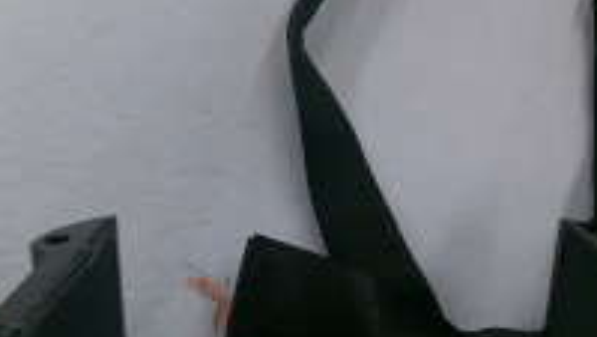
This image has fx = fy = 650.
From this vantage point, how far off is point (126, 28)?
a: 7.1 cm
b: 43.7 cm
c: 23.8 cm
d: 13.0 cm
d

How far is point (440, 234) from where the picture was taken?
a: 3.0 cm
b: 12.6 cm
c: 6.2 cm
b

Guess how far point (553, 43) is from the lens.
a: 7.9 cm
b: 13.5 cm
b

Estimate the camera's range to point (219, 117).
a: 21.9 cm
b: 37.7 cm
c: 12.8 cm
c

Give me the range from the camera to point (479, 111).
a: 26.0 cm
b: 13.1 cm
c: 101.4 cm
d: 51.3 cm
b

What's the distance from my viewpoint to point (365, 189)?
a: 12.2 cm
b: 5.6 cm
a

is point (31, 225) closer than 20 cm to the camera
a: No
b: Yes
b

